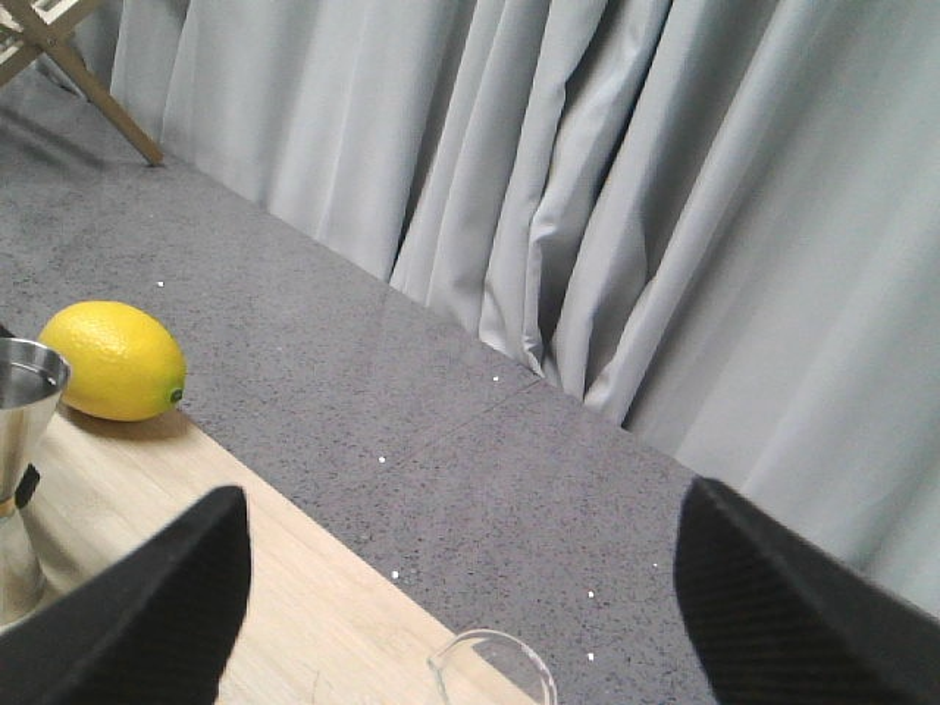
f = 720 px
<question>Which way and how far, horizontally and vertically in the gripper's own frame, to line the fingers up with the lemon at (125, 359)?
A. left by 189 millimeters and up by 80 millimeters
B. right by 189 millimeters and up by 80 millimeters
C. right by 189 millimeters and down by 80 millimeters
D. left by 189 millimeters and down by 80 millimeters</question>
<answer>D</answer>
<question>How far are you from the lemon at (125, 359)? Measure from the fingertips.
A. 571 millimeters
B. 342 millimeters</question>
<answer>B</answer>
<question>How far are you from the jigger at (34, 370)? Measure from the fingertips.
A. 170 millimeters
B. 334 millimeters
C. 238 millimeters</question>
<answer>C</answer>
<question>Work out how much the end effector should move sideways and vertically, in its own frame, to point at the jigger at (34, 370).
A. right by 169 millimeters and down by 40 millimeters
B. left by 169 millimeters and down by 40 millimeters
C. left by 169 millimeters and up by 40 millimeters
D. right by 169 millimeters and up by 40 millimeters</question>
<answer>B</answer>
